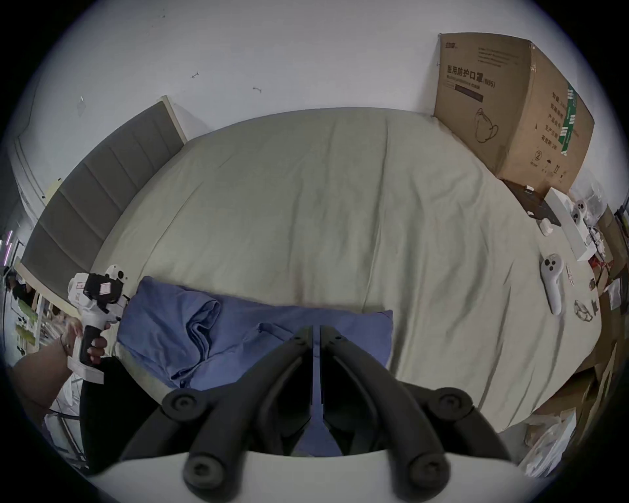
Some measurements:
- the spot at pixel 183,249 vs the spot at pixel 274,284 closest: The spot at pixel 274,284.
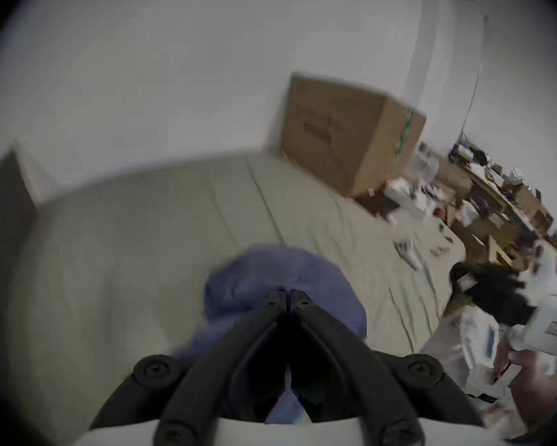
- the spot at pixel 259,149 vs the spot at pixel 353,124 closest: The spot at pixel 353,124.
